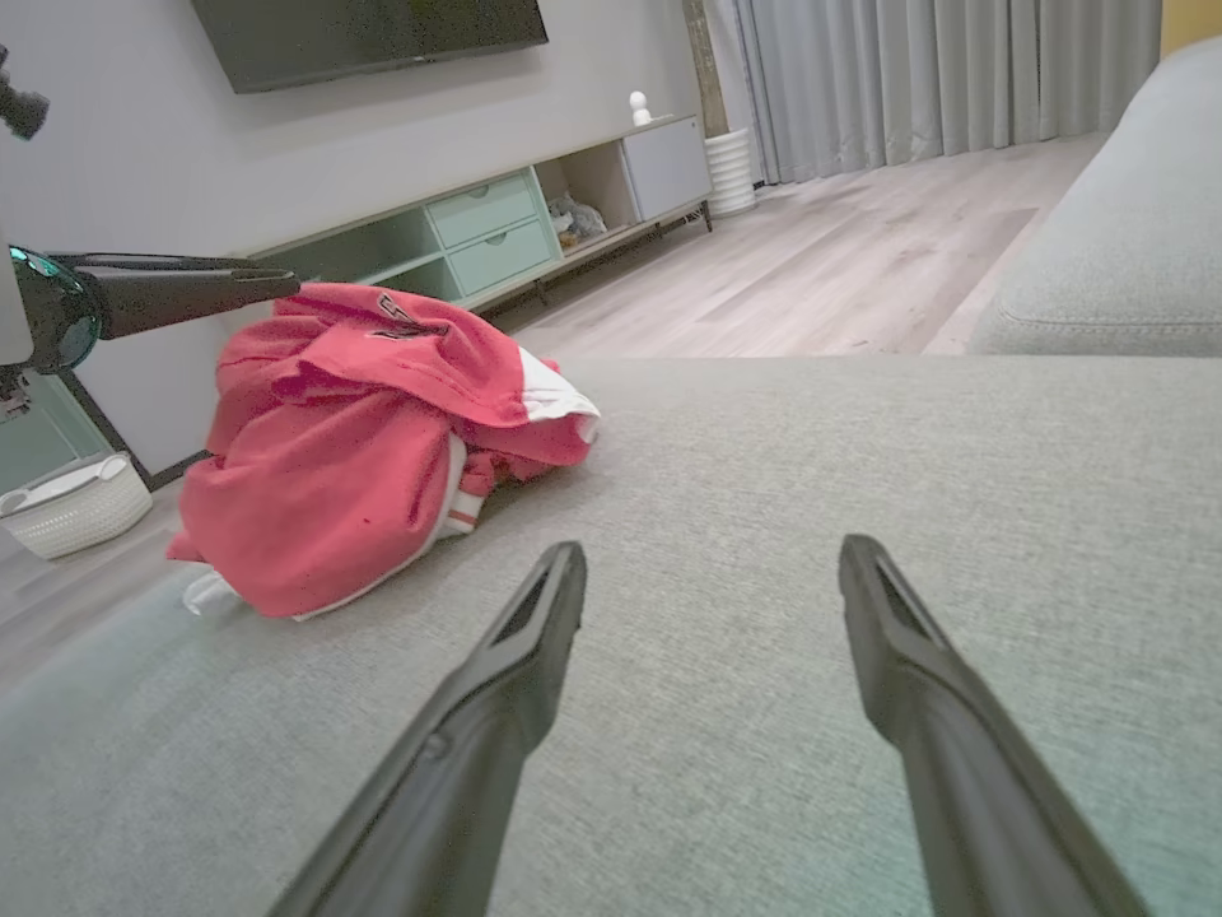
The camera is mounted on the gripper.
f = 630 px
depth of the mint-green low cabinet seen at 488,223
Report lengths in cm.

206.2 cm.

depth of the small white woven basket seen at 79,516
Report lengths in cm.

150.6 cm.

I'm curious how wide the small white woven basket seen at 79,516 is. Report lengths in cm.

19.9 cm.

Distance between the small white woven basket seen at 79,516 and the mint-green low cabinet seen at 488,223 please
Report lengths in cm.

138.9 cm.

